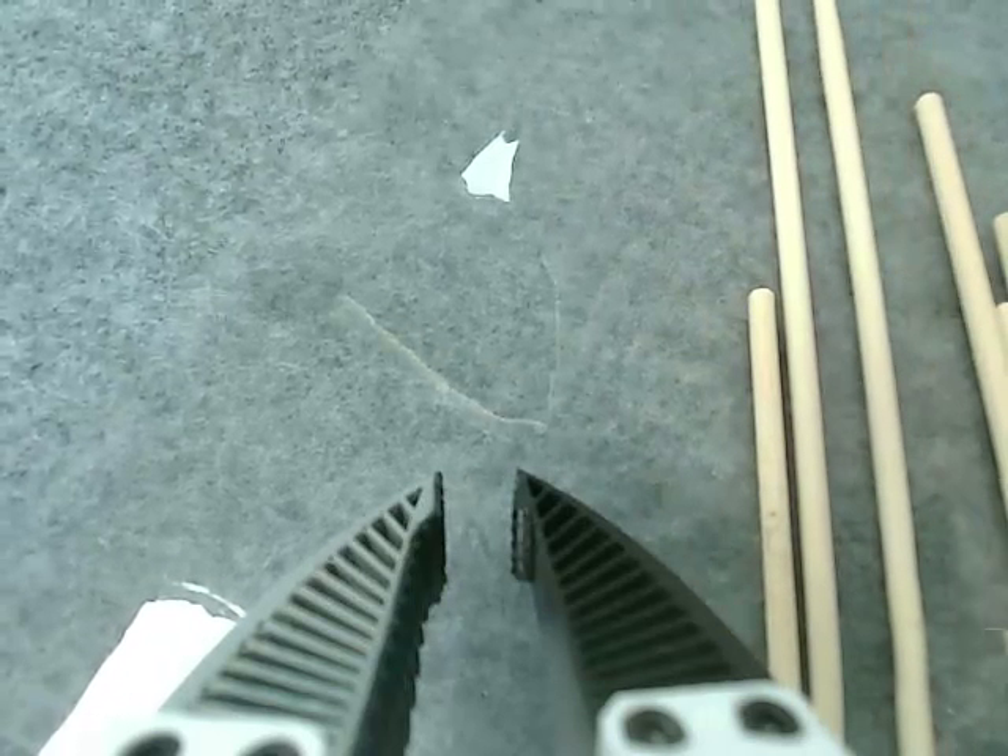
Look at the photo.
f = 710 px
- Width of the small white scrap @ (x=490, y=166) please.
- 1.1 centimeters
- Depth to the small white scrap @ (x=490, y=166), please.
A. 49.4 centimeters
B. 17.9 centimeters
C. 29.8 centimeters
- B.
